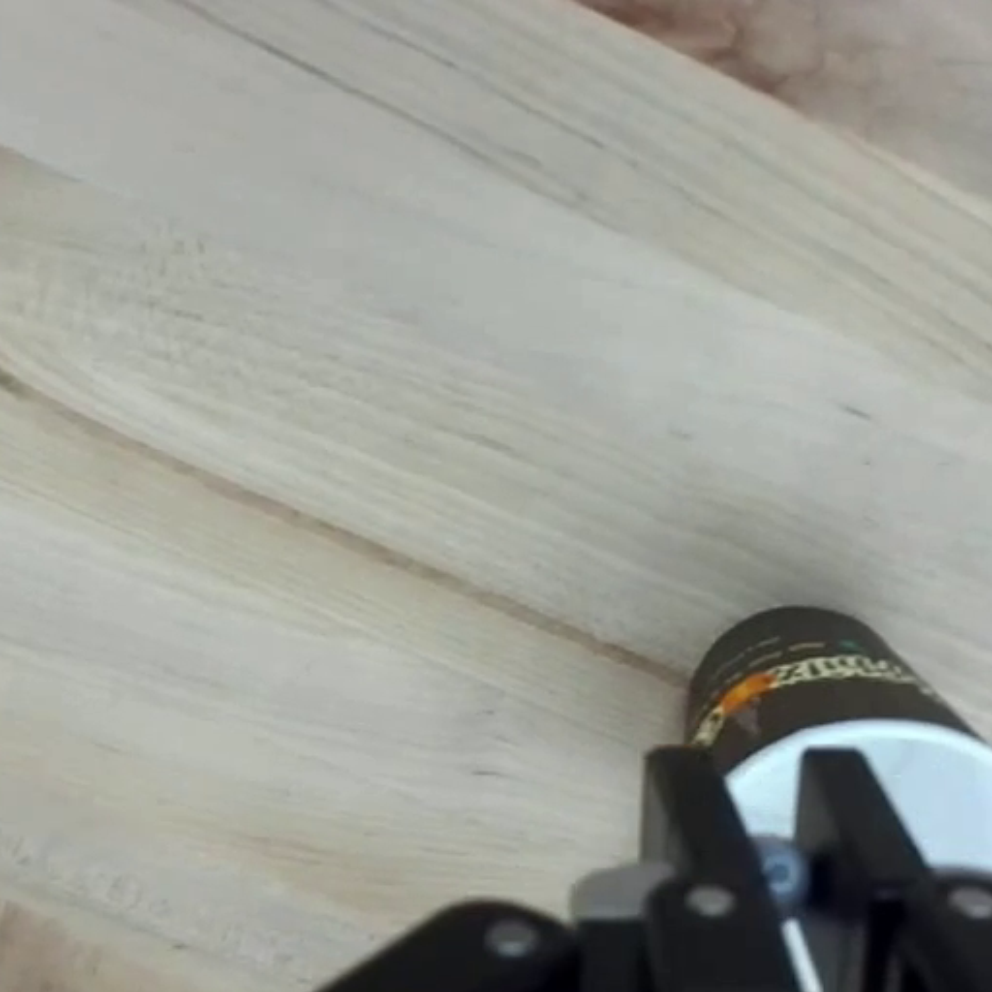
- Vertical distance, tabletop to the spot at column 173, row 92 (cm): 0.0
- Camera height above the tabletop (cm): 37.0
